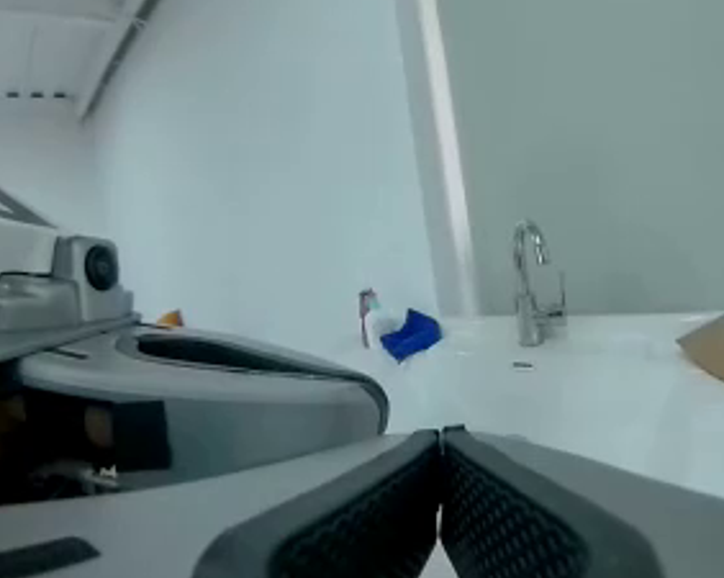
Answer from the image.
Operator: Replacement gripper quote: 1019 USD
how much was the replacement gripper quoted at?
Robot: 1019 USD
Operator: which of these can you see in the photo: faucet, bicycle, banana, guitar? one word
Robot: faucet
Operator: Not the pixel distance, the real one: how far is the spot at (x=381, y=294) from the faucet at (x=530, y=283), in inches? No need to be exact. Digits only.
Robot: 18
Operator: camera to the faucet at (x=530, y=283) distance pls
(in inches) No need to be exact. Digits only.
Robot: 28
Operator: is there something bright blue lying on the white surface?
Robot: Yes, a blue item is lying on it.
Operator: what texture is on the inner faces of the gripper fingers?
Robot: a bumpy grid pattern
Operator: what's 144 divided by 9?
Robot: 16
